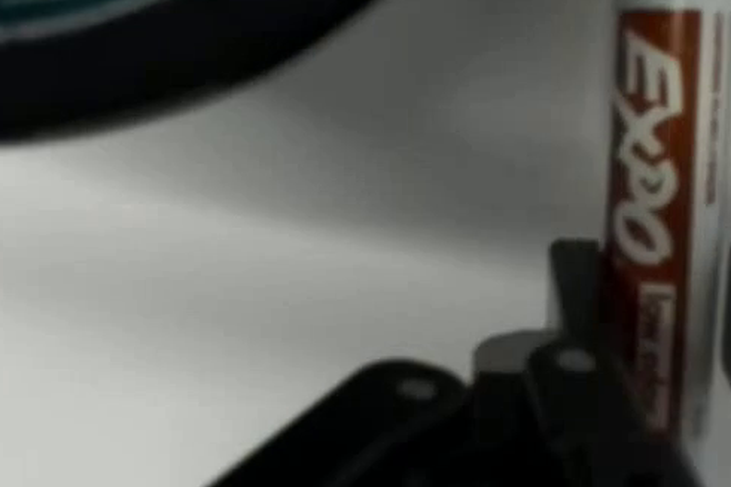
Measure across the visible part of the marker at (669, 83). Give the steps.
Real span ≈ 1.6 cm
Edge pixels: (614, 81), (728, 86)
Span in pixels = √((728 - 614)² + (86 - 81)²) = 114 px
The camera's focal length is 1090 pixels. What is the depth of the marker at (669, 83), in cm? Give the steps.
Depth = focal length · real span / span in pixels = 1090 · 1.6 / 114 = 15.3 cm
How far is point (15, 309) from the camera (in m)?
0.186
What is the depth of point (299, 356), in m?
0.192
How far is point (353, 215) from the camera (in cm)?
18.4
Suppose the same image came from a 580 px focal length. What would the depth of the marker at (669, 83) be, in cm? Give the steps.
Depth = focal length · real span / span in pixels = 580 · 1.6 / 114 = 8.1 cm
